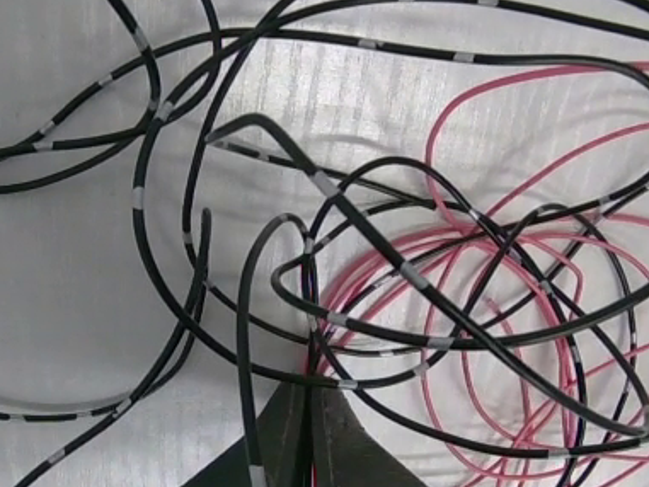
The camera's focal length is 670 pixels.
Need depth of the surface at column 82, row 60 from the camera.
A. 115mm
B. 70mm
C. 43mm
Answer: A
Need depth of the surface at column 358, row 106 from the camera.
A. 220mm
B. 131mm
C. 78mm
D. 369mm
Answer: B
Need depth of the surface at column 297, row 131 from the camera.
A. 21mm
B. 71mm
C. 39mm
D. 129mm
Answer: D
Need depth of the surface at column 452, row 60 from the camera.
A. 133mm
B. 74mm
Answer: A
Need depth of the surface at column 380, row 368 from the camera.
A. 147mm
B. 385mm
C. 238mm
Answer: A
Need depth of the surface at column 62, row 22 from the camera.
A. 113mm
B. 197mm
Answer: A
